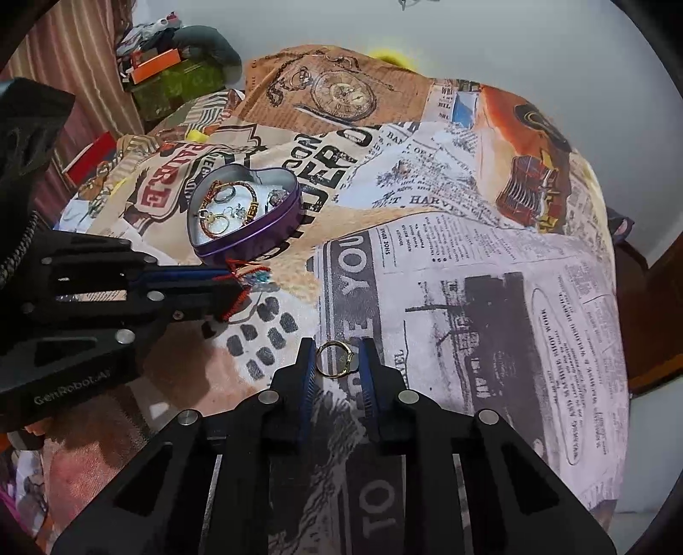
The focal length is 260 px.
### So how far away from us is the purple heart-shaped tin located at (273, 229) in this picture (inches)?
About 7.6 in

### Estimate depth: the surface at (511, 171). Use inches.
About 10.9 in

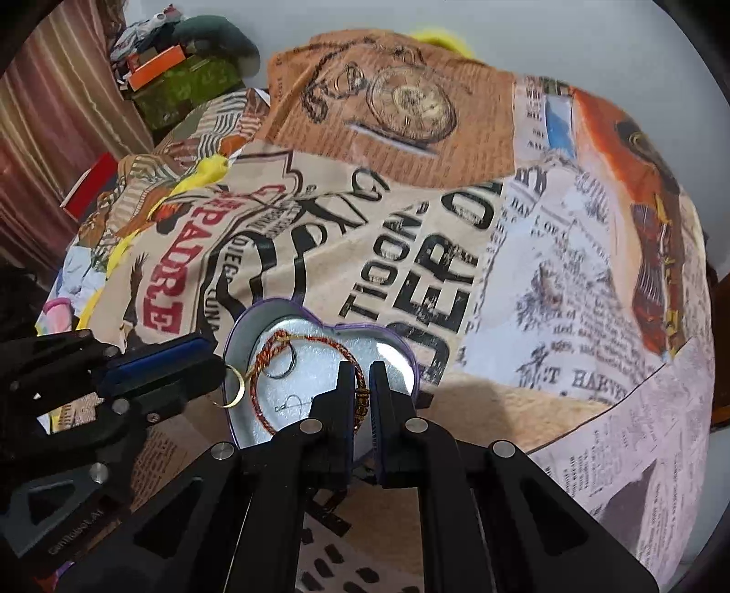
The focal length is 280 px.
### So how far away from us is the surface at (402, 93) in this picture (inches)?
About 12.0 in

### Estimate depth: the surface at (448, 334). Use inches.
About 6.1 in

